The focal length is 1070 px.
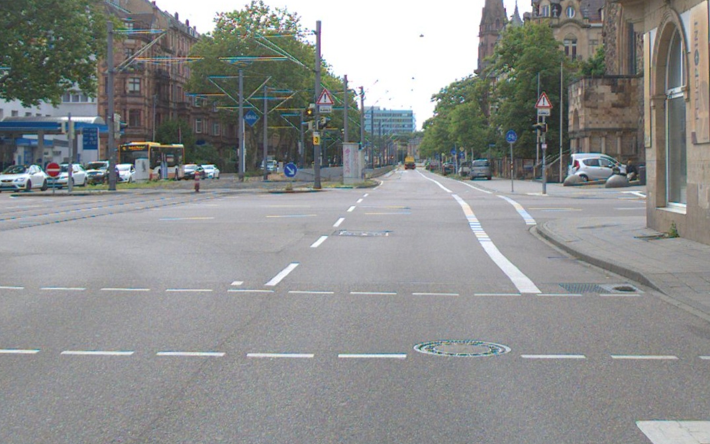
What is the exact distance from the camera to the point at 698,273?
1317 cm

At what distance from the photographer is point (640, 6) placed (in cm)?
2168

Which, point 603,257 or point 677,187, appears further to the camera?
point 677,187

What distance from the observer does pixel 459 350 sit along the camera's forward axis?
836 cm

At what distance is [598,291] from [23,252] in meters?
9.37

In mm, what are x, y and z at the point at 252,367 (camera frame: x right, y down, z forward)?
(-721, 983, 7778)

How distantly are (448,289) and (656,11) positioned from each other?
10.4m

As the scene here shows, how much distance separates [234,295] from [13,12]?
222ft

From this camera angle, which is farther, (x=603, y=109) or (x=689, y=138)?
(x=603, y=109)

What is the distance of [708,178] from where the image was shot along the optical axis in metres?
17.2

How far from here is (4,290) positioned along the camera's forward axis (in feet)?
39.9

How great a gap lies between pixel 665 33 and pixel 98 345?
14.5m

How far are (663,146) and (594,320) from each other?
11620 millimetres

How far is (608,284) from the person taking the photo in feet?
43.1

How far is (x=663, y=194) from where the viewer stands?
815 inches

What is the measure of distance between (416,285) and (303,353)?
16.4 ft

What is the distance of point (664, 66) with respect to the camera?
807 inches

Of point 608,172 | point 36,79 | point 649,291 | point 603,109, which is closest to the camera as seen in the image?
point 649,291

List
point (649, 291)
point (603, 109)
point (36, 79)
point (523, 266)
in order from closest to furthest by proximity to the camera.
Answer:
1. point (649, 291)
2. point (523, 266)
3. point (603, 109)
4. point (36, 79)

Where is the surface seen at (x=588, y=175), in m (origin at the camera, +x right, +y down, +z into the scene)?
(14.02, -2.62, 63.37)

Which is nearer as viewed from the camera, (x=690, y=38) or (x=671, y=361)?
(x=671, y=361)

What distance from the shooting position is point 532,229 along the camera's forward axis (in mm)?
24058

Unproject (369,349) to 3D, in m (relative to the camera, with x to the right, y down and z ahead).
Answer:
(0.12, 0.95, 8.44)
